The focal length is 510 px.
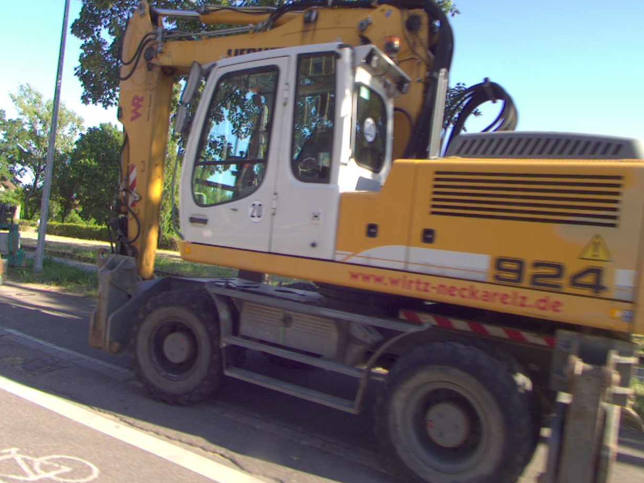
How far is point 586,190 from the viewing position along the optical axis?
328 centimetres

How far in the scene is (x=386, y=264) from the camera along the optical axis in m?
3.89

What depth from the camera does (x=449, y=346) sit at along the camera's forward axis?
3715 mm

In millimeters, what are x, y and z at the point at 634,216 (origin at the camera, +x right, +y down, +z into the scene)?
(1841, -142, 3110)

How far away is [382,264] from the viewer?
3.90 metres

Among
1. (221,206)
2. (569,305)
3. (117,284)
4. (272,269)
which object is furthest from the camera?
(117,284)

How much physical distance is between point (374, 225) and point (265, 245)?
1029mm

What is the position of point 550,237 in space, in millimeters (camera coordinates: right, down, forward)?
(1457, -24, 3346)

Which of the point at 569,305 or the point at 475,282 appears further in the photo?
the point at 475,282

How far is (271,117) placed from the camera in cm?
435

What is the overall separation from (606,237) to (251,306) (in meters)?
2.76

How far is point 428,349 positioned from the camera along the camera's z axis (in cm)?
364

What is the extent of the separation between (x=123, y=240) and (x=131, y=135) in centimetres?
146

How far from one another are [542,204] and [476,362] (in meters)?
1.11

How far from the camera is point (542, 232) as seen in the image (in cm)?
337

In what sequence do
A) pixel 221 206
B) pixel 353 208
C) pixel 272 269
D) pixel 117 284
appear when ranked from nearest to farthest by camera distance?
pixel 353 208, pixel 272 269, pixel 221 206, pixel 117 284

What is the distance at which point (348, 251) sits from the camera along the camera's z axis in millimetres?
4051

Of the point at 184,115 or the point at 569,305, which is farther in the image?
the point at 184,115

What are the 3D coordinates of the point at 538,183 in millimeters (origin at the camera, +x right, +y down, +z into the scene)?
(1386, -354, 3371)

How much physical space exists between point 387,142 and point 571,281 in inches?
85.2

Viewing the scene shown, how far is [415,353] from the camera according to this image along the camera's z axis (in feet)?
12.3

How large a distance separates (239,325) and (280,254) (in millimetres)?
907
